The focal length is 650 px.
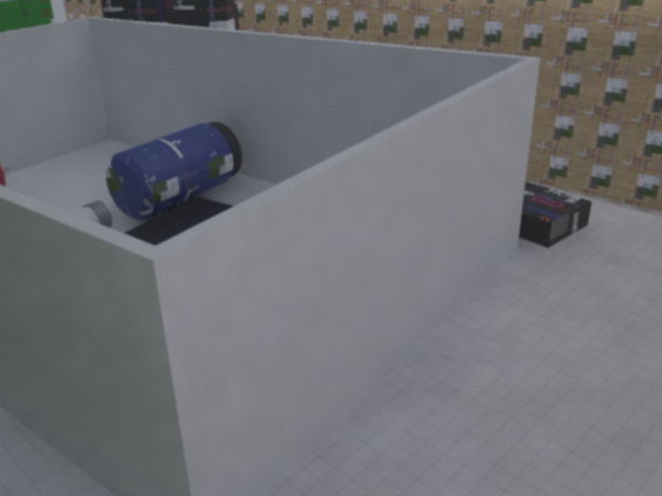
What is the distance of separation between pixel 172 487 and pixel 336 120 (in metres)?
0.434

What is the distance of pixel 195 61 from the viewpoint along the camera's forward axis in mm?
742

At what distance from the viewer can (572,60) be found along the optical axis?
8.657ft

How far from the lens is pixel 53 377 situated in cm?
34.4

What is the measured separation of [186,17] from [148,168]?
1.270 feet

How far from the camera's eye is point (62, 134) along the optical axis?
0.842 m

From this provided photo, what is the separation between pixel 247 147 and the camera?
74.8 cm

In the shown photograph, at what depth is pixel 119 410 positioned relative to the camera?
309 millimetres

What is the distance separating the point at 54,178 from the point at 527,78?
56.1cm

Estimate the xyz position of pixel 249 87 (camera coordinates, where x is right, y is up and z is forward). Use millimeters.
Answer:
(-90, 178, 708)

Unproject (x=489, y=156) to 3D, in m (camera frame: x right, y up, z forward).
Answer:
(0.118, 0.068, 0.491)

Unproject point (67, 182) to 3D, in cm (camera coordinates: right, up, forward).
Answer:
(-31.8, 7.9, 76.2)

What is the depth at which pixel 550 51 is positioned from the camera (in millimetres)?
2677

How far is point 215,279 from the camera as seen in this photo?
0.272m

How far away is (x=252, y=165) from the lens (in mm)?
755
